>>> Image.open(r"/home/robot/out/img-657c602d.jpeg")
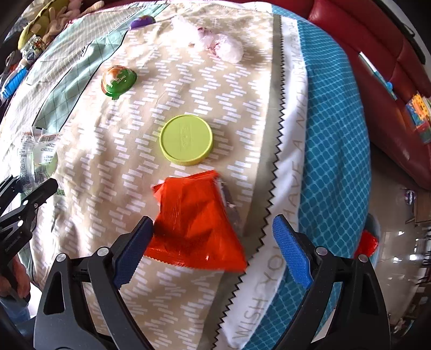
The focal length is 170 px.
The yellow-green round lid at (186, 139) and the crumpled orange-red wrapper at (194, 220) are 8.5 centimetres apart.
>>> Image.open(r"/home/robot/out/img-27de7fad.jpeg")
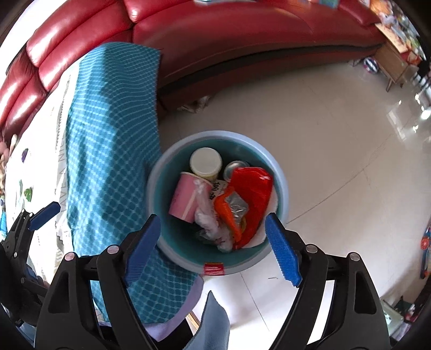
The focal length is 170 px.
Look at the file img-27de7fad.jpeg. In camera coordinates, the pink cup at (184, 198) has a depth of 29.8 centimetres.
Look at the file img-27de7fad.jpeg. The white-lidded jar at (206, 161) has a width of 5.8 centimetres.
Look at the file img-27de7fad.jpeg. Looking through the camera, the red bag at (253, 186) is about 28.0 centimetres away.
